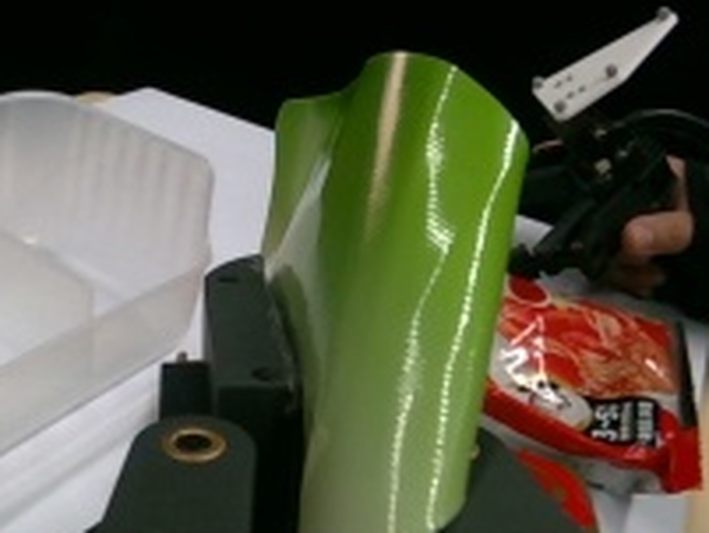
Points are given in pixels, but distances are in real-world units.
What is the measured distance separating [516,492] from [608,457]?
0.302m

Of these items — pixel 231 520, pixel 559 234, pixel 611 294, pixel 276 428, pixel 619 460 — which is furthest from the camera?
pixel 611 294

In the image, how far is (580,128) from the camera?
1.578 ft

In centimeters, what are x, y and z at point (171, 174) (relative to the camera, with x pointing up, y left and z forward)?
(4.6, 9.2, 37.5)

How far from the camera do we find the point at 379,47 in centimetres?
149.0

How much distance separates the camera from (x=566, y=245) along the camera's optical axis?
0.474 meters

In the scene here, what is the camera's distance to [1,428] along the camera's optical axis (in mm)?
281

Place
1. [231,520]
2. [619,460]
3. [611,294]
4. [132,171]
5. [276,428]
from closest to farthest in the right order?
[231,520] < [276,428] < [619,460] < [132,171] < [611,294]

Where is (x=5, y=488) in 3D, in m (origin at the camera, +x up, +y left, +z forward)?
(-0.088, 0.137, 0.281)

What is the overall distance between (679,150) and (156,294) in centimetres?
33.6

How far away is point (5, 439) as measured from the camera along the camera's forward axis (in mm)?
287

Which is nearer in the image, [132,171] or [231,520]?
[231,520]

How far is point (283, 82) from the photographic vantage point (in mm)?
1603

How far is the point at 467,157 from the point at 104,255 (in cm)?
36.5

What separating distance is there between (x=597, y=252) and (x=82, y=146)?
298 mm

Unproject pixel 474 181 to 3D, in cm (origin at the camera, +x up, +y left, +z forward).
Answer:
(0.8, -1.1, 7.9)

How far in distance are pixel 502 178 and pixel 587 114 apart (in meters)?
0.417

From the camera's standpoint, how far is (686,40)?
1.283m

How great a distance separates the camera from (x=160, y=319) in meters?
0.348

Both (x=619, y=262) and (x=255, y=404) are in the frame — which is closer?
(x=255, y=404)

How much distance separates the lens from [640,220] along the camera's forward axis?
0.480 metres

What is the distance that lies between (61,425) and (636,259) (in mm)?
356

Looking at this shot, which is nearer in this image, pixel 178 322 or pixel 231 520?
pixel 231 520
